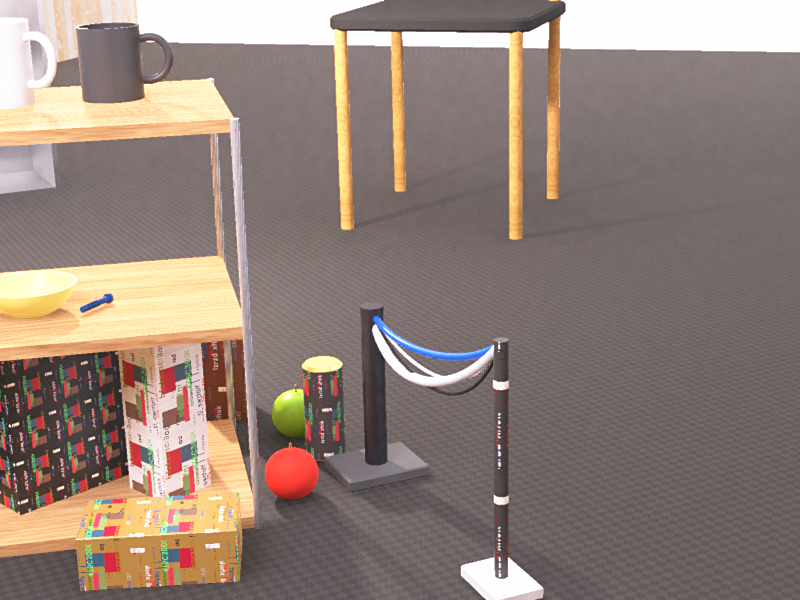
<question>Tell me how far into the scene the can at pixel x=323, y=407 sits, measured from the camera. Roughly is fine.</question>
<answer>1.8 metres</answer>
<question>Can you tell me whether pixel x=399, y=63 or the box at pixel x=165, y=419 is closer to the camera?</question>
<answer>The box at pixel x=165, y=419</answer>
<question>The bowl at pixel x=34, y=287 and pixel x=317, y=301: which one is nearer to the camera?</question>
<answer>The bowl at pixel x=34, y=287</answer>
